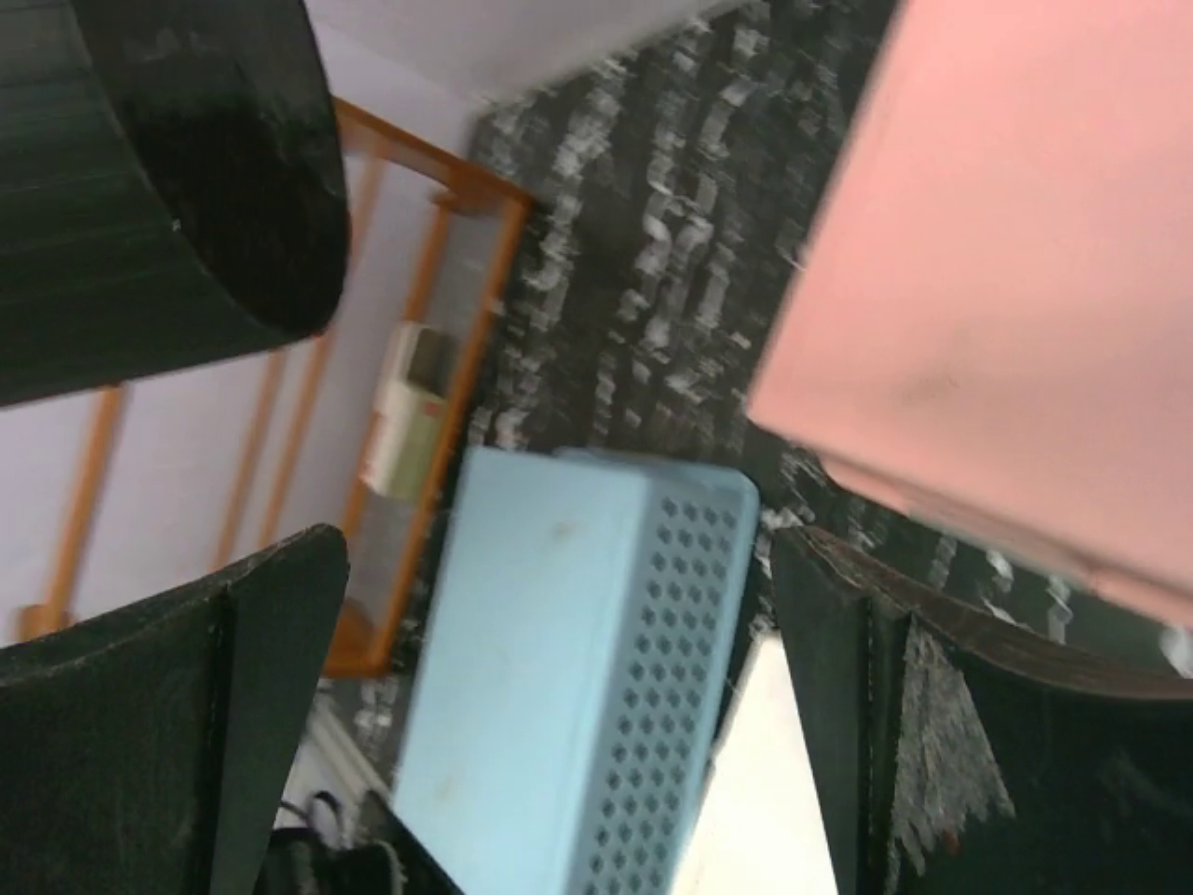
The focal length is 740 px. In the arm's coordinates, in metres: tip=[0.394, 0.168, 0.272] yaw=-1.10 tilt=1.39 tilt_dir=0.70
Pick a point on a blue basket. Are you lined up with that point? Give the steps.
Blue basket: pixel (569, 685)
Spot straight below the gripper: (958, 622)
Gap right in the image ≈ -0.213 m
Gap up in the image ≈ -0.004 m
Image right, in the arm's axes = (cos(yaw), sin(yaw)) = (cos(-1.10), sin(-1.10)) = (0.454, -0.891)
Image up, in the arm's axes = (-sin(yaw), cos(yaw)) = (0.891, 0.454)
Move = gap right × image right + gap up × image up = -0.213 × (0.454, -0.891) + (-0.004) × (0.891, 0.454) = (-0.100, 0.188) m
New position = tip + move = (0.394, 0.168) + (-0.100, 0.188) = (0.294, 0.356) m
Distance to move = √((-0.100)² + 0.188²) = 0.213 m
Lined up (within 0.02 m)? 0.213 ≥ 0.02, so no
